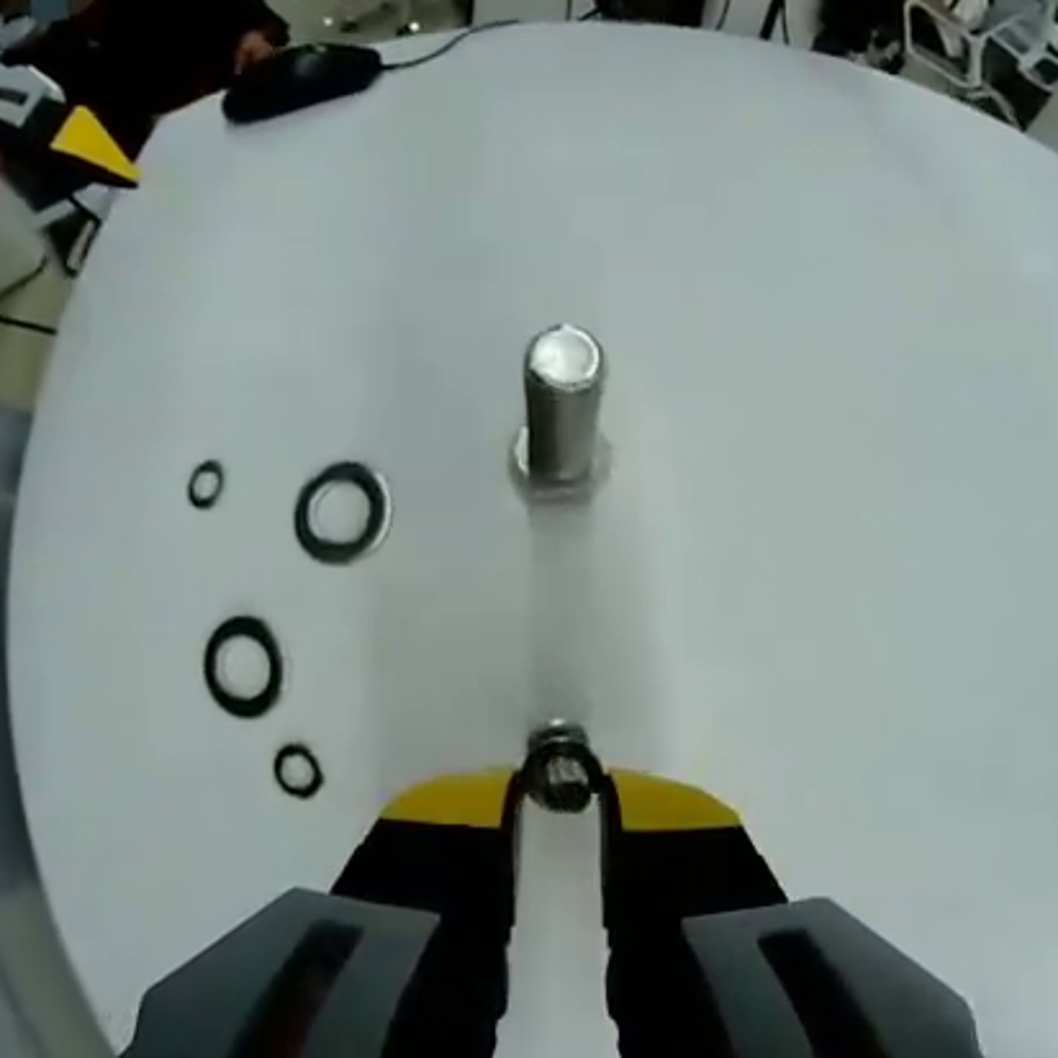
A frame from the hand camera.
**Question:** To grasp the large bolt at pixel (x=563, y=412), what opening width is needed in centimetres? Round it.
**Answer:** I'd put it at 2 cm.

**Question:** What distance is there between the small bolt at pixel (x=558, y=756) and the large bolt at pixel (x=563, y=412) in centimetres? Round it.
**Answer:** Estimated: 8 cm.

